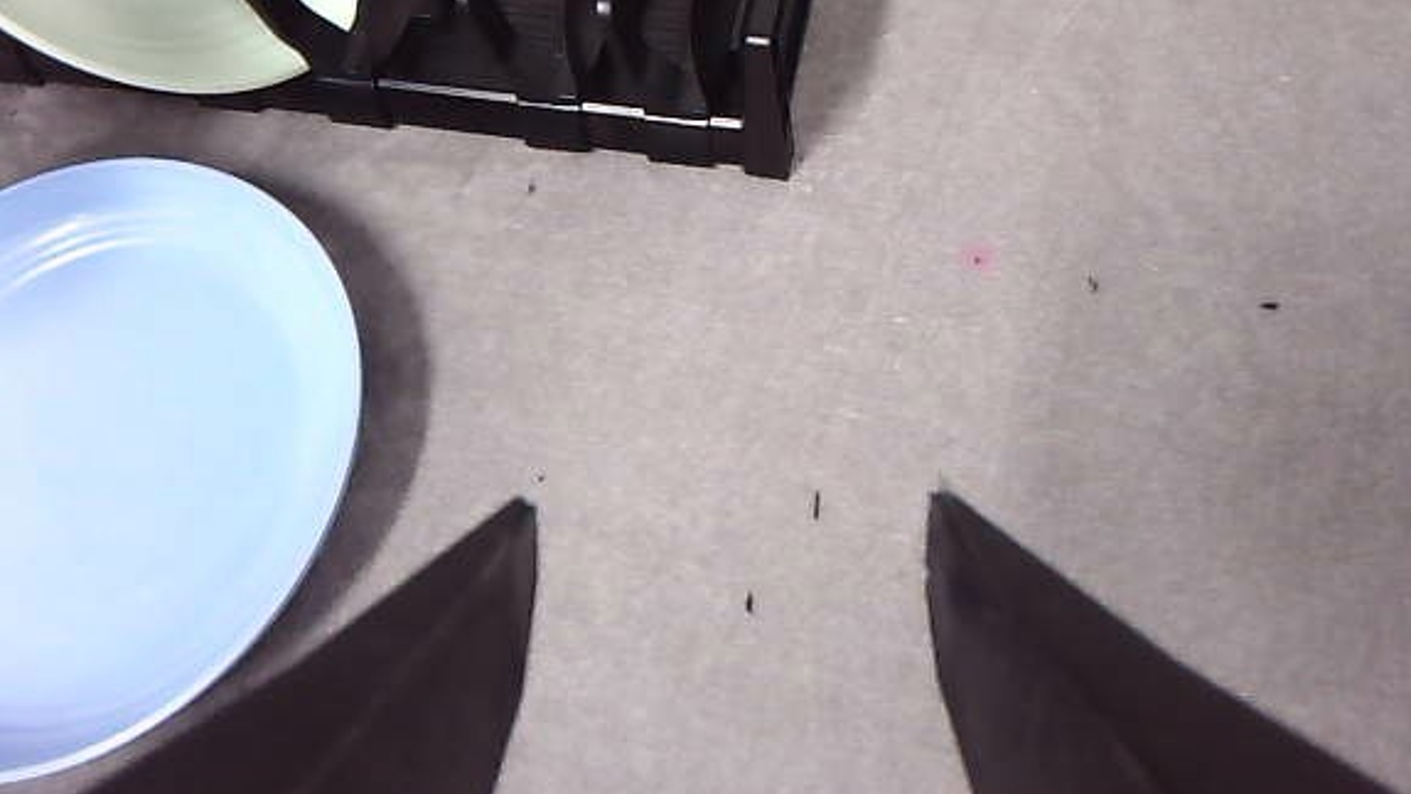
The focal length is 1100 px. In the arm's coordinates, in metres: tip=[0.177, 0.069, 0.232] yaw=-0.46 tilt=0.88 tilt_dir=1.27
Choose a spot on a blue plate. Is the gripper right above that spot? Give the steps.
Blue plate: pixel (141, 357)
Spot straight below the gripper: (860, 734)
Offset right in the image ≈ -0.232 m
Offset up in the image ≈ 0.115 m
Image right, in the arm's axes = (cos(yaw), sin(yaw)) = (cos(-0.46), sin(-0.46)) = (0.896, -0.444)
Image up, in the arm's axes = (-sin(yaw), cos(yaw)) = (0.444, 0.896)
Move = offset right * image right + offset up * image up = -0.232 * (0.896, -0.444) + 0.115 * (0.444, 0.896) = (-0.157, 0.206) m
New position = tip + move = (0.177, 0.069) + (-0.157, 0.206) = (0.020, 0.275) m
Distance to move = sqrt((-0.157)^2 + 0.206^2) = 0.259 m
Lined up (within 0.02 m)? 0.259 >= 0.02, so no
